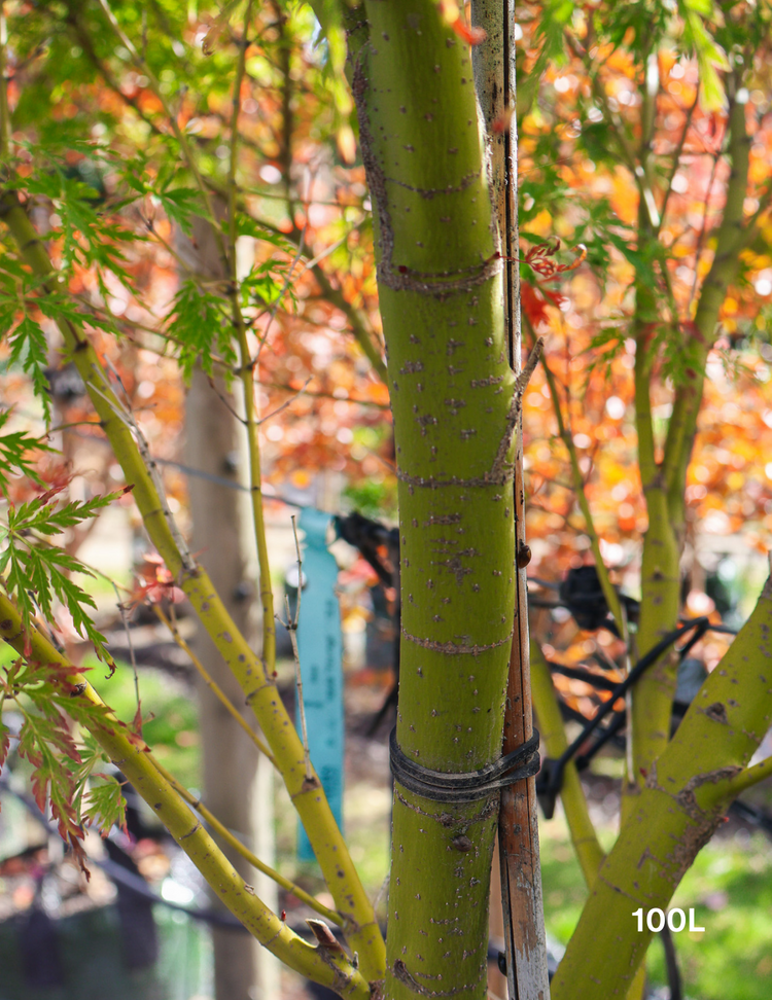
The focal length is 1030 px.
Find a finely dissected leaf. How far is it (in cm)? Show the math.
Pixel: (54, 770)
Opposite edges: (45, 706), (82, 866)
Span in the image = sqrt((82 - 45)^2 + (866 - 706)^2) = 164 px
Real span ≈ 7.0 cm
Distance from the camera = focal length * real span / span in the image = 1030 * 7.0 / 164 = 44.0 cm
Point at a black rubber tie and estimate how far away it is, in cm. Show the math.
Pixel: (466, 780)
Opposite edges: (394, 779), (538, 768)
Span in the image = sqrt((538 - 394)^2 + (779 - 768)^2) = 144 px
Real span ≈ 6.3 cm
Distance from the camera = focal length * real span / span in the image = 1030 * 6.3 / 144 = 45.1 cm
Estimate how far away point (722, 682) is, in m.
0.51
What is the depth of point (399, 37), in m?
0.36
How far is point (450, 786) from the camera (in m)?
0.44
